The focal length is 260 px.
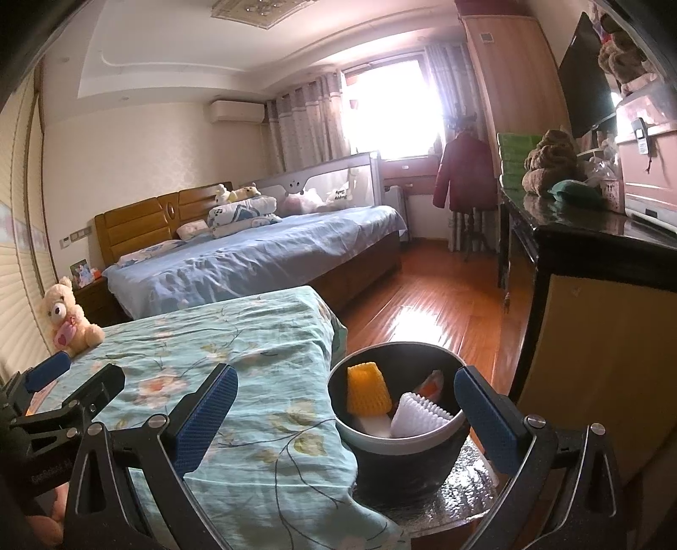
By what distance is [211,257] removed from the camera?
0.833 m

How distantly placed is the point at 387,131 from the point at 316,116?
923 mm

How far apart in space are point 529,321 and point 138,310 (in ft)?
3.341

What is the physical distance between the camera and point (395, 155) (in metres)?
2.532

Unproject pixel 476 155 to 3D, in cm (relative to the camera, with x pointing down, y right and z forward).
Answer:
(-109.0, 106.9, 170.8)

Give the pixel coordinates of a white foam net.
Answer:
(419,417)

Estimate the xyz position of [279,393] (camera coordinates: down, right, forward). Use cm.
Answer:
(12.2, -7.6, 28.7)

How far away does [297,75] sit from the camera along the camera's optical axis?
7.697 feet

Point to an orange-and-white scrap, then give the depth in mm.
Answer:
[432, 383], 365 mm

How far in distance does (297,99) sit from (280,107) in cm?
30.5

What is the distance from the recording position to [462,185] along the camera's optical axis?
1837 millimetres

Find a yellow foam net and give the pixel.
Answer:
(367,389)

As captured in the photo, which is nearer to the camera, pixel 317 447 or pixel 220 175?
pixel 317 447

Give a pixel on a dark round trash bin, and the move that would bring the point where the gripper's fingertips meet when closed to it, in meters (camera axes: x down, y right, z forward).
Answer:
(402, 449), offset (0.131, 0.061, 0.106)

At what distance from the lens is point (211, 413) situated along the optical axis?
0.082 m

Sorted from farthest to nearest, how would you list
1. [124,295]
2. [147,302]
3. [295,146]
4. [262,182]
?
[295,146] → [262,182] → [124,295] → [147,302]

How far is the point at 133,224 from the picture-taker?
1902mm

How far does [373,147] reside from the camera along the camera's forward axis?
8.600 feet

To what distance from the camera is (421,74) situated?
6.458 ft

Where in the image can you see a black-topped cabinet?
(593, 262)

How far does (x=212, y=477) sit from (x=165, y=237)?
2786 millimetres

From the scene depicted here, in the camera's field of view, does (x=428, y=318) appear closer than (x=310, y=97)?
Yes
